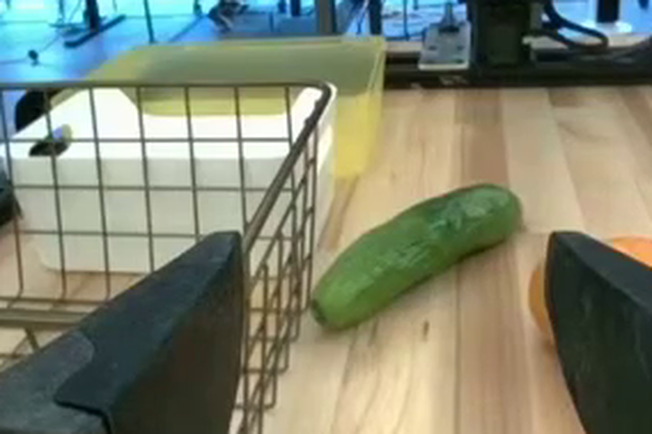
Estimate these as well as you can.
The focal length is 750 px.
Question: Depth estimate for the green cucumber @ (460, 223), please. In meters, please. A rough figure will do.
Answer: The camera is 0.43 meters from the green cucumber @ (460, 223).

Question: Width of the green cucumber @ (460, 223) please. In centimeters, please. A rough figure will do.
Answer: It measures about 4 centimeters.

